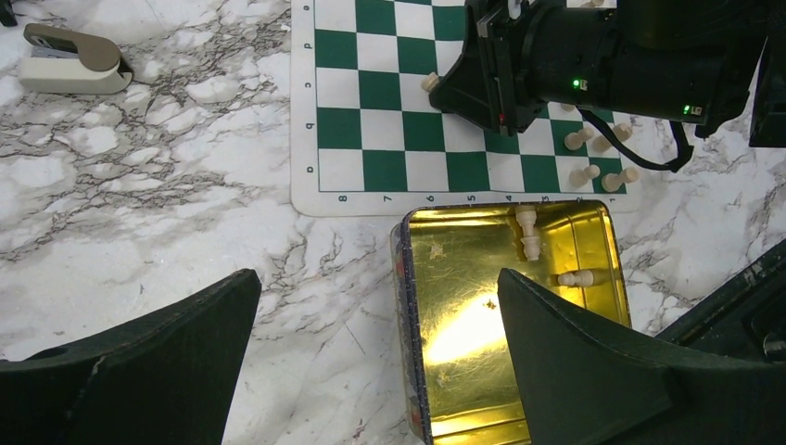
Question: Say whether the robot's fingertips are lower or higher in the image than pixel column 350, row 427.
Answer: In the image, the robot's fingertips appear higher than pixel column 350, row 427.

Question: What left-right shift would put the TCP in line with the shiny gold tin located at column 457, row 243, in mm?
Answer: Lining my fingers up with the shiny gold tin located at column 457, row 243 takes a sideways move of 59 millimeters right.

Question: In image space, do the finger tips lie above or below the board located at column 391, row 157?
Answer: In the image, the finger tips are below the board located at column 391, row 157.

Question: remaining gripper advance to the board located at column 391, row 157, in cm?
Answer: Ignoring sideways offset, the board located at column 391, row 157 is ahead of the fingertips along the approach axis by 18.5 centimeters.

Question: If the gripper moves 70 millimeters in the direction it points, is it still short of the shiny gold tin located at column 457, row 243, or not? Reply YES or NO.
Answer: YES

